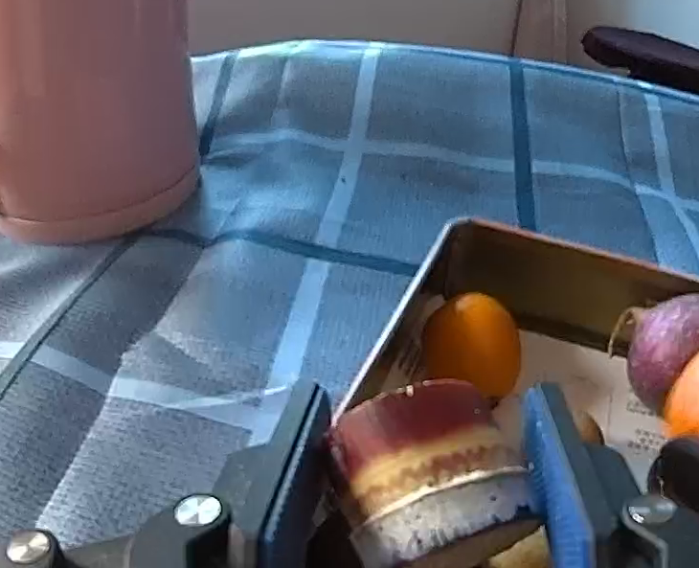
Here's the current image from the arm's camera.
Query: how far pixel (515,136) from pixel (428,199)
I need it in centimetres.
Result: 7.9 centimetres
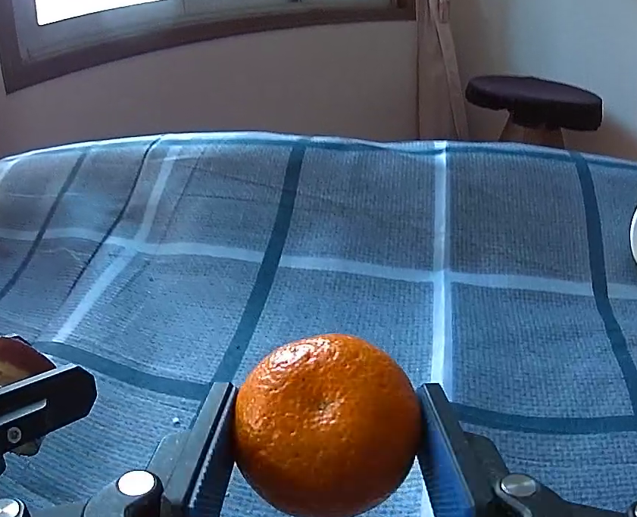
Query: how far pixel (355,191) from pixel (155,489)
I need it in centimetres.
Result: 25.7 centimetres
